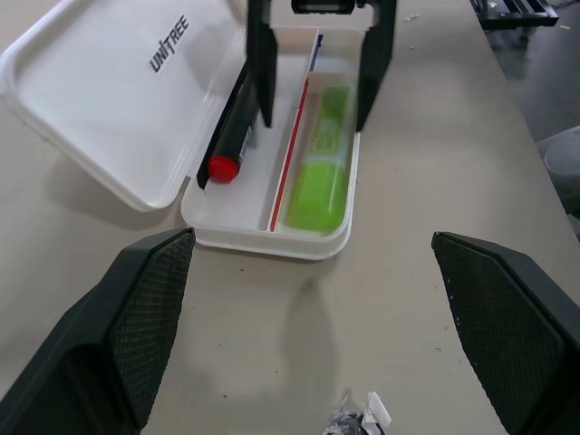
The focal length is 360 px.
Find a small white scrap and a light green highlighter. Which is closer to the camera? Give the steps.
Small white scrap: at (375, 416), depth ~ 14.2 cm
Light green highlighter: at (317, 206), depth ~ 19.4 cm
Comparison: 14.2 < 19.4
Closer to the camera: small white scrap
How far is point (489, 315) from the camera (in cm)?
7.6
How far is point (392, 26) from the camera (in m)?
0.177
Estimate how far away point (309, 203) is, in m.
0.195
